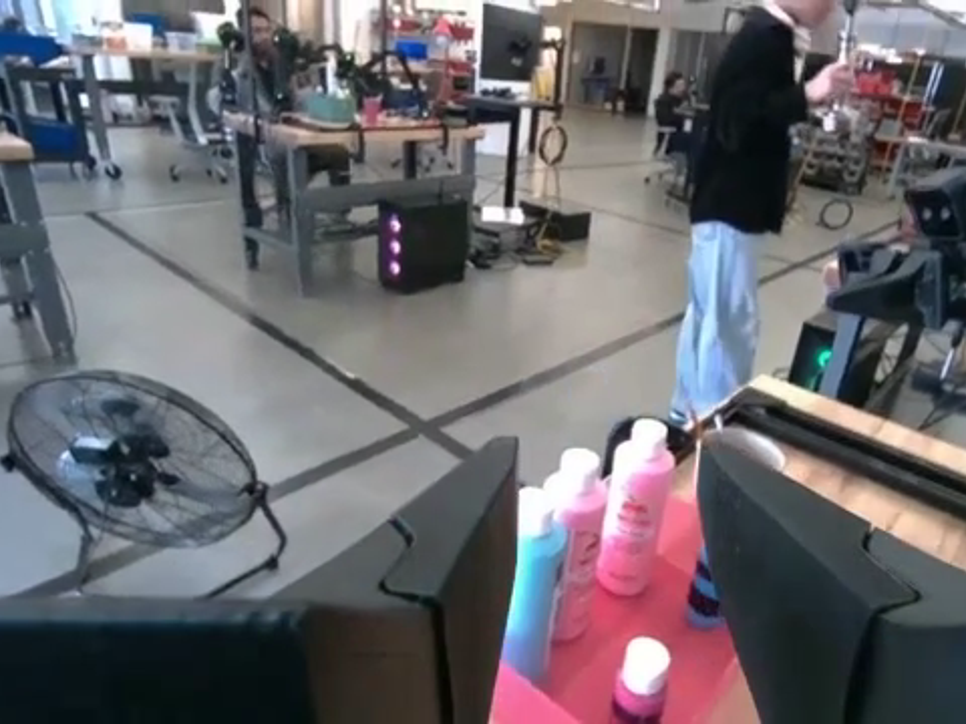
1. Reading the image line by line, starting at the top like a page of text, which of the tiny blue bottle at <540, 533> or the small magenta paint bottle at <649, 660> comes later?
the small magenta paint bottle
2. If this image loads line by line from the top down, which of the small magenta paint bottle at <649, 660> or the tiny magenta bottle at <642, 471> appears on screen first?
the tiny magenta bottle
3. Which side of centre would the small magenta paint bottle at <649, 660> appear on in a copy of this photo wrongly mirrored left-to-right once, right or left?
left
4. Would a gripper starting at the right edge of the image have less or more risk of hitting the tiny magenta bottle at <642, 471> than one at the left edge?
more
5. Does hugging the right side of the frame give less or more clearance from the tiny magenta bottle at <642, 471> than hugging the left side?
less
